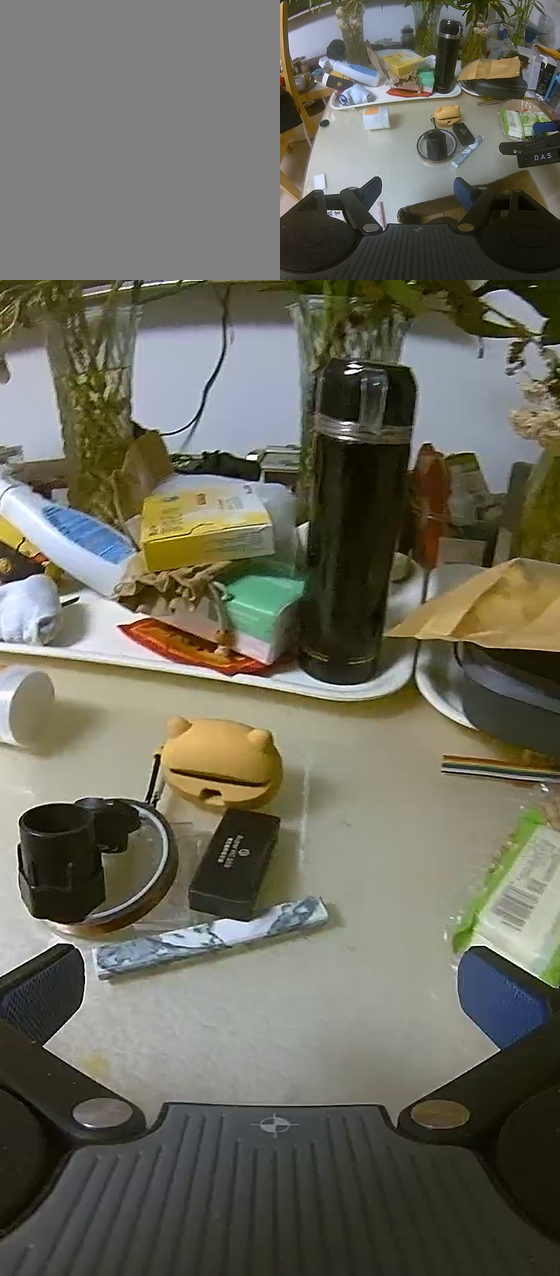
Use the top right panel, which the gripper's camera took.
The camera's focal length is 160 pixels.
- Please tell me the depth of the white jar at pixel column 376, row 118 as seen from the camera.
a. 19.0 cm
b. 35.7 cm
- b
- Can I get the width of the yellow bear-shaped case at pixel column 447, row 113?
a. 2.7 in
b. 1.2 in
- a
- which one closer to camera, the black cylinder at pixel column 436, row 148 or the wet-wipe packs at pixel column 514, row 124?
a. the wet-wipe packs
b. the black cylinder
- b
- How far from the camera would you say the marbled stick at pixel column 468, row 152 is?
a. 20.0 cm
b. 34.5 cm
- b
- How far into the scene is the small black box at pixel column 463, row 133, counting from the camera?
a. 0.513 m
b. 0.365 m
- b
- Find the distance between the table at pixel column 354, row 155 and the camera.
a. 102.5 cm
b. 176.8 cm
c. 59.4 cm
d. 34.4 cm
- d
